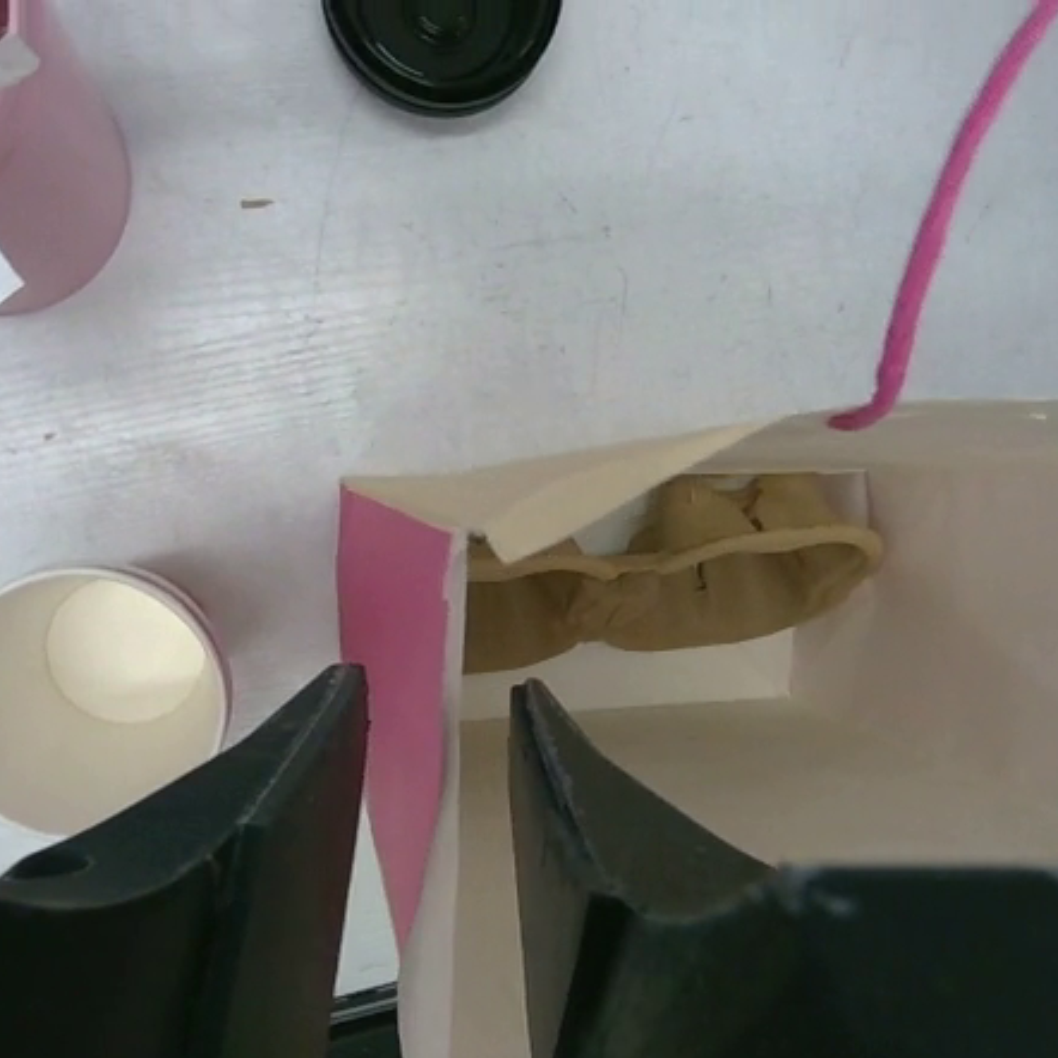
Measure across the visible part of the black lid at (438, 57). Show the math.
Actual size ≈ 7.3 cm
Endpoints: (345, 57), (539, 57)
Apparent size = 539 − 345 = 194 px
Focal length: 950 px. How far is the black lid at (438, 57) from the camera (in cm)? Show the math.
Distance = focal length × actual size / apparent size = 950 × 7.3 / 194 = 35.7 cm
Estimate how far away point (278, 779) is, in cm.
9.7
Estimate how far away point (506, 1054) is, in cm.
16.6
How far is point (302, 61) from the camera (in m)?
0.368
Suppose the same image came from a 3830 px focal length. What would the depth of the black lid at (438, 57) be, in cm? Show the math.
Distance = focal length × actual size / apparent size = 3830 × 7.3 / 194 = 144.1 cm
